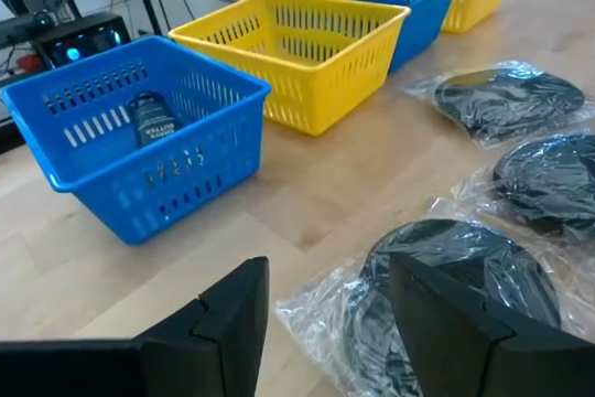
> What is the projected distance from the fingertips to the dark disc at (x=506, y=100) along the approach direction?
15.9 centimetres.
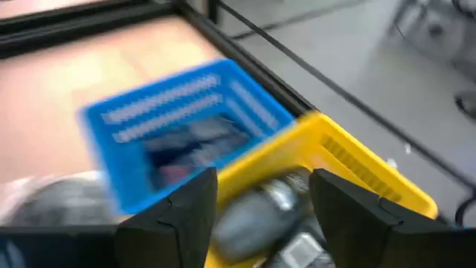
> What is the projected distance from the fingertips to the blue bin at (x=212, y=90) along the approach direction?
16.4 centimetres.
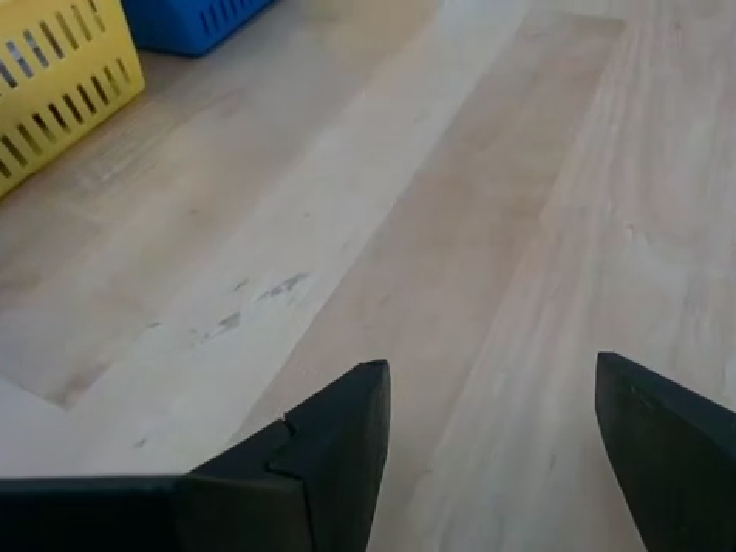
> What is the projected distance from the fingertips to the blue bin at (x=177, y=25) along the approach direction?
15.8 centimetres.
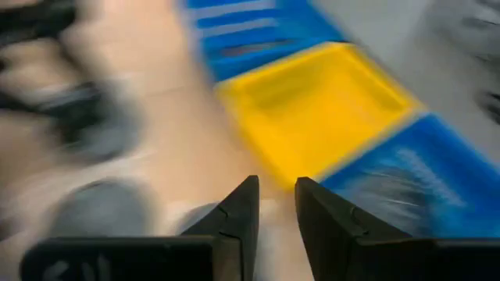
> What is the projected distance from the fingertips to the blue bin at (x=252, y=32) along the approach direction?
27.1 centimetres.
